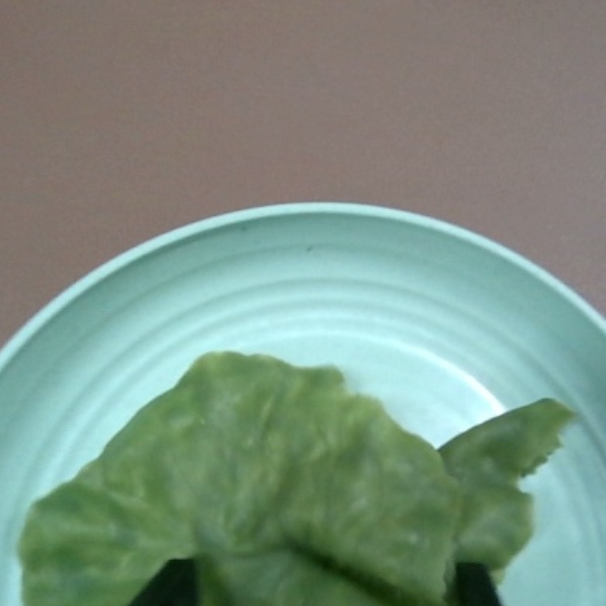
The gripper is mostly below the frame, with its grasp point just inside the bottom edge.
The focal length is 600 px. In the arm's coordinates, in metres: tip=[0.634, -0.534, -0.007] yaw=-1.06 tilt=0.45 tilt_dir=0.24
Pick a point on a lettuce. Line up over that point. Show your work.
Lettuce: at (326, 524)
Where the gripper would land: (327, 604)
Gap right in the picture ≈ -0.002 m
Gap up in the picture ≈ 0.019 m
Picture right, in the arm's axes = (cos(yaw), sin(yaw)) = (cos(-1.06), sin(-1.06)) = (0.489, -0.872)
Picture up, in the arm's axes = (-sin(yaw), cos(yaw)) = (0.872, 0.489)
Move = gap right · picture right + gap up · picture up = -0.002 · (0.489, -0.872) + 0.019 · (0.872, 0.489) = (0.016, 0.011) m
Goal = tip + move = (0.634, -0.534) + (0.016, 0.011) = (0.650, -0.523) m
Distance to move = √(0.016² + 0.011²) = 0.019 m
Lined up already (within 0.02 m)? 0.019 < 0.02, so yes
